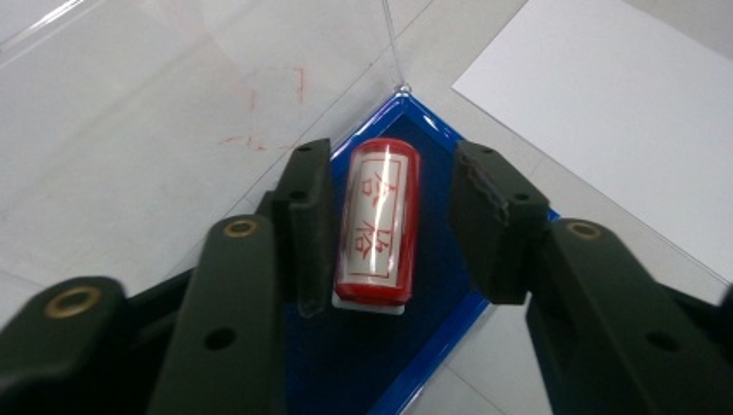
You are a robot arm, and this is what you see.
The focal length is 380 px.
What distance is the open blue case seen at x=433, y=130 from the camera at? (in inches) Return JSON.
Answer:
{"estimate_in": 6.1}
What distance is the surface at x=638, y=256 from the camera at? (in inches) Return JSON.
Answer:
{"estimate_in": 6.2}
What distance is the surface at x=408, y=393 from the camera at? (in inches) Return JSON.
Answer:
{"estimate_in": 5.0}
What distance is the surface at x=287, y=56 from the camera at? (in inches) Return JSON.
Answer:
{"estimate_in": 7.2}
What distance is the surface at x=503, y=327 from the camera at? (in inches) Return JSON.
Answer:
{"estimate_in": 5.8}
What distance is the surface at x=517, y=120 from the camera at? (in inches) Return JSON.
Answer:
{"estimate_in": 6.9}
